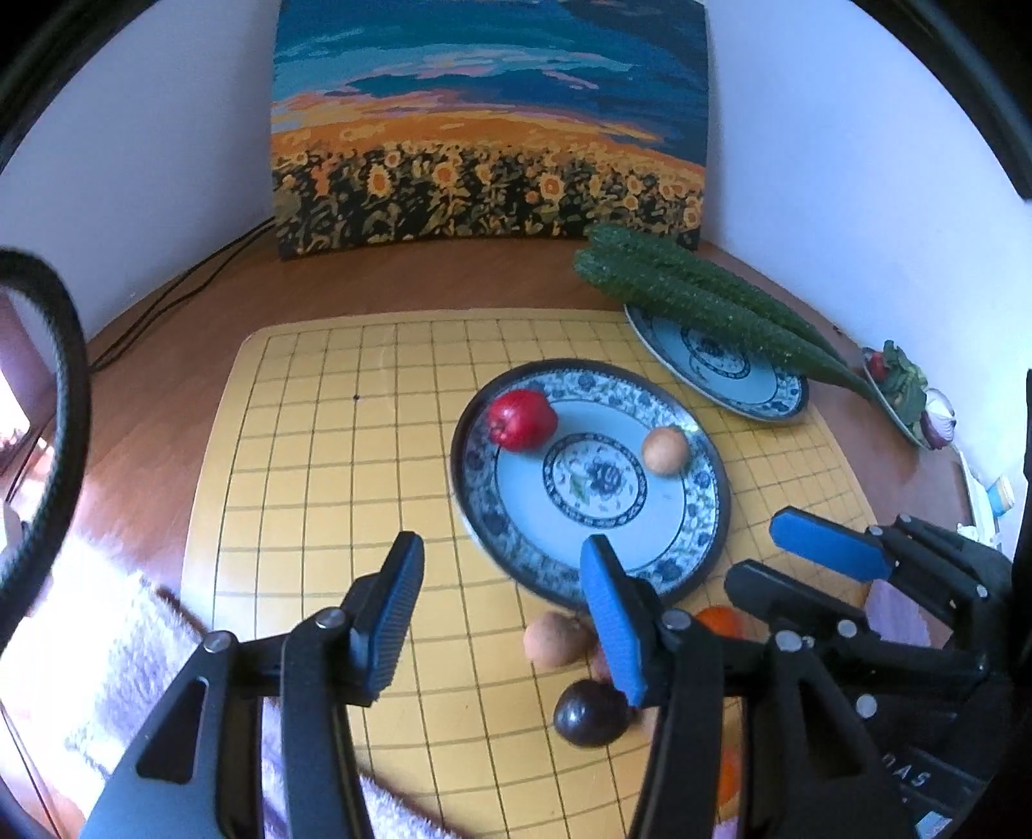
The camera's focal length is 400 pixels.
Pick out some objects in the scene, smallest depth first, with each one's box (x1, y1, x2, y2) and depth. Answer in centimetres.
- dark purple plum: [553, 679, 634, 748]; 11.3 cm
- brown egg: [523, 612, 595, 668]; 13.3 cm
- brown egg: [590, 645, 612, 682]; 14.2 cm
- blue floral plate: [450, 359, 730, 609]; 18.1 cm
- red apple: [487, 389, 558, 452]; 18.3 cm
- brown egg: [642, 427, 690, 476]; 18.8 cm
- yellow grid board: [182, 310, 875, 839]; 19.8 cm
- green cucumber: [574, 248, 876, 399]; 24.8 cm
- blue floral plate: [625, 307, 808, 423]; 26.3 cm
- green cucumber: [588, 223, 846, 366]; 27.6 cm

